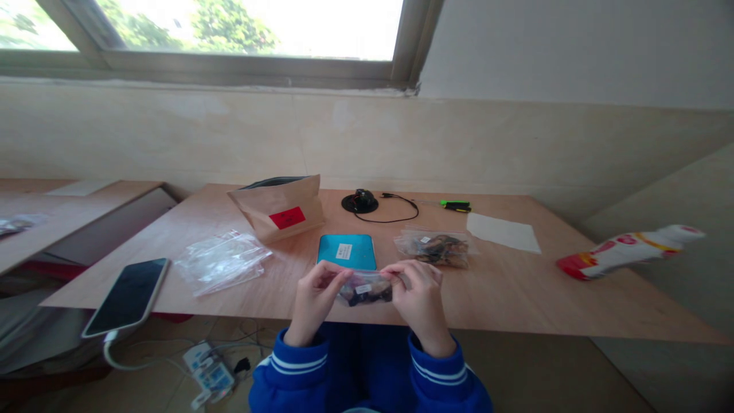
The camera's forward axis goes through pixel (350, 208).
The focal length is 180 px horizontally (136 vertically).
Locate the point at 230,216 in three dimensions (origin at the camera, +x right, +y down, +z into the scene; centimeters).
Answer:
(-35.7, 3.3, 54.5)

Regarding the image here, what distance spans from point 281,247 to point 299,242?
4.6 centimetres

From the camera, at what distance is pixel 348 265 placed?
39.6 cm

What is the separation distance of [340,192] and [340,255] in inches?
12.98

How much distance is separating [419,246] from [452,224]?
0.204 meters

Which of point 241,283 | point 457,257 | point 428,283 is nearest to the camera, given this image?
point 428,283

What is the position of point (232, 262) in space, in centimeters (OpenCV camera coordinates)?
(-26.2, 16.1, 40.6)

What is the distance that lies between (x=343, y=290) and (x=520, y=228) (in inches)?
22.61

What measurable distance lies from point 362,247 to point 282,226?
7.84 inches

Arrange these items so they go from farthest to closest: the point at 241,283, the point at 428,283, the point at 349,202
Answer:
the point at 349,202 → the point at 241,283 → the point at 428,283

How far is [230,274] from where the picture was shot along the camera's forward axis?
0.383 meters

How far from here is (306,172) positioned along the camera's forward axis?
63.1 cm

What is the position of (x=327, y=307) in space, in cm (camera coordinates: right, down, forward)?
(-3.0, 17.5, 24.1)

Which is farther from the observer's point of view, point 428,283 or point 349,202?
point 349,202

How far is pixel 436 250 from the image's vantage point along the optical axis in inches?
16.31

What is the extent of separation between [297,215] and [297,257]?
0.139 m

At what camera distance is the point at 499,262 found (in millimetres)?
442

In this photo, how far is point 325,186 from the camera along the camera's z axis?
0.659 m

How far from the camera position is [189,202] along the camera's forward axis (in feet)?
1.939

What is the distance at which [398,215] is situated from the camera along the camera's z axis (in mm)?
576

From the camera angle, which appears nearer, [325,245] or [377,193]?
[325,245]

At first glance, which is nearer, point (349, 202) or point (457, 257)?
point (457, 257)

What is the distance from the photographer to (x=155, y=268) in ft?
1.277
